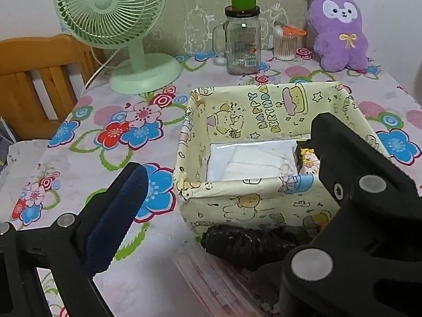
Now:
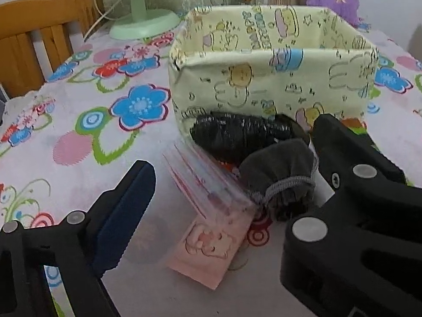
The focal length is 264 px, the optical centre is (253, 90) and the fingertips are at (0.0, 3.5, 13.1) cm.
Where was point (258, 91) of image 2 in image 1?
[266, 209]
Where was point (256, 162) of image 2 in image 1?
[265, 280]
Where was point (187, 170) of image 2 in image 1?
[200, 280]
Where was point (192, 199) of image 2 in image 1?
[207, 307]
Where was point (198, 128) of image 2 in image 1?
[207, 240]
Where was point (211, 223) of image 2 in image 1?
out of view
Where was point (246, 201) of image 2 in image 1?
[256, 312]
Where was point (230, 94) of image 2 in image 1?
[238, 213]
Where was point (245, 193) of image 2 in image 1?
[255, 304]
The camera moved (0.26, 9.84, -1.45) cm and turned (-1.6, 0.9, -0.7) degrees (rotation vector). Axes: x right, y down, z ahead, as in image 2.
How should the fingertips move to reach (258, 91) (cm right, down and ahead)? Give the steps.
In image 1: (266, 209)
Lens distortion: too large to triangulate
Estimated depth ≈ 23.6 cm
Right of the camera = (x - centre x) × depth / focal length = (258 - 253) × 23.6 / 264 = 0.4 cm
Down from the camera = (y - centre y) × depth / focal length = (91 - 90) × 23.6 / 264 = 0.1 cm
From the fingertips = (right, down, depth) - fingertips = (0.4, 0.1, 23.6) - (0.0, 3.5, 13.1) = (0.4, -3.4, 10.5) cm
Is that point where the fingertips would close? no
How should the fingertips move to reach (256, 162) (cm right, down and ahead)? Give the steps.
In image 1: (265, 280)
Lens distortion: too large to triangulate
Estimated depth ≈ 20.2 cm
Right of the camera = (x - centre x) × depth / focal length = (256 - 253) × 20.2 / 264 = 0.2 cm
Down from the camera = (y - centre y) × depth / focal length = (162 - 90) × 20.2 / 264 = 5.5 cm
From the fingertips = (right, down, depth) - fingertips = (0.2, 5.5, 20.2) - (0.0, 3.5, 13.1) = (0.2, 2.0, 7.1) cm
Is that point where the fingertips would close? no
